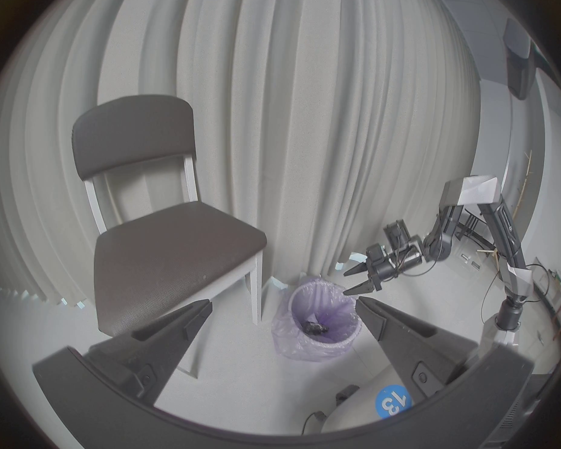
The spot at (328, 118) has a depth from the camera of 41.1 cm.
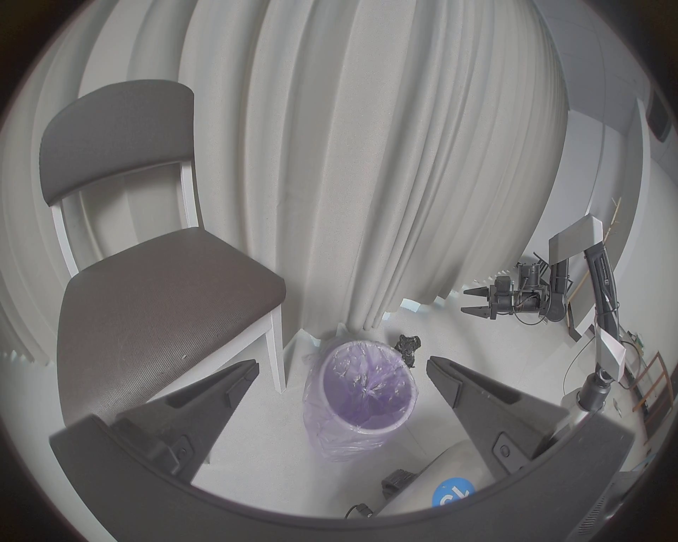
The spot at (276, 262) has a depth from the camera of 40.5 cm.
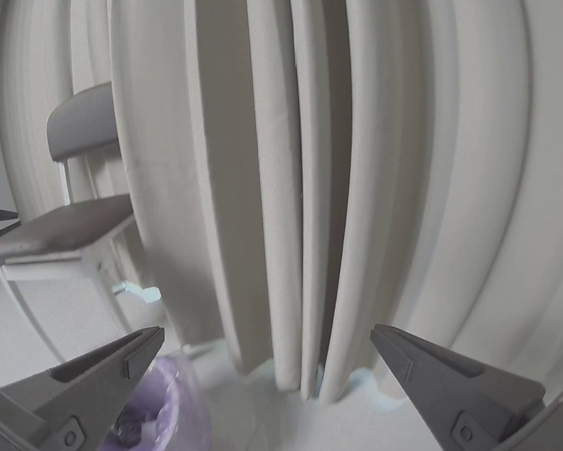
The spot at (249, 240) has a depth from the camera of 37.8 cm.
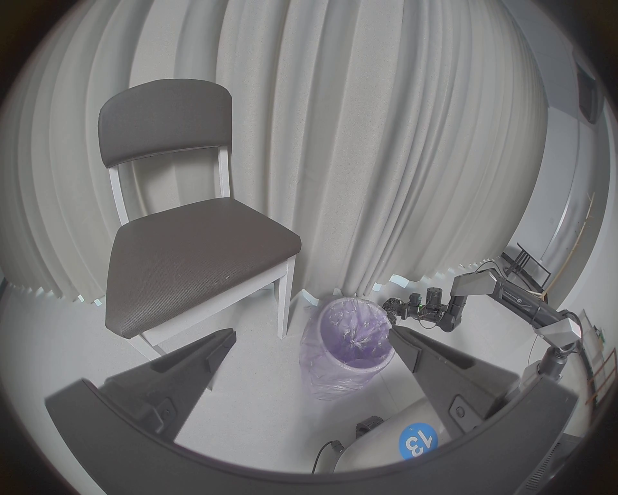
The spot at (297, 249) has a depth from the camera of 34.4 cm.
